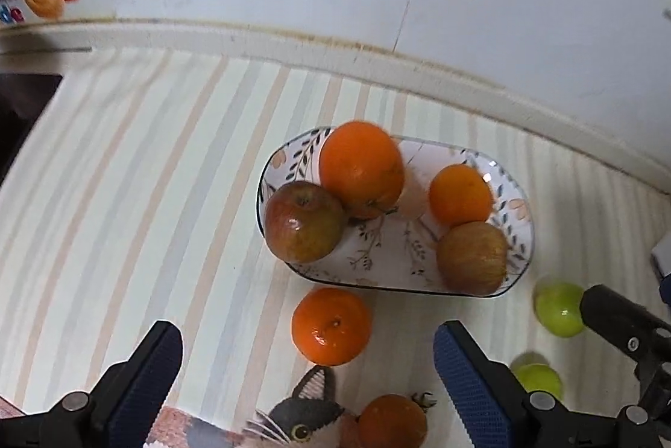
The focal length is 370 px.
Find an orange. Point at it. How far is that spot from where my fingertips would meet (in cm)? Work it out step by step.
Where the fingertips would meet: pixel (304, 318), depth ≈ 13.1 cm
Orange: pixel (331, 320), depth ≈ 26.9 cm
Ahead = object depth − fingertip depth = 26.9 − 13.1 = 13.8 cm
Right of the fingertips ≈ 2.0 cm
Down from the fingertips ≈ 3.9 cm
Total distance = √(ahead² + right² + down²) = √(13.8² + 2.0² + 3.9²) = 14.5 cm
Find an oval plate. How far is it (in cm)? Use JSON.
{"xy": [388, 252], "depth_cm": 33.7}
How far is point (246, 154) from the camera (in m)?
0.380
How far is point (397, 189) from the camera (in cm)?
30.5
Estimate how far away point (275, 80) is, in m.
0.423
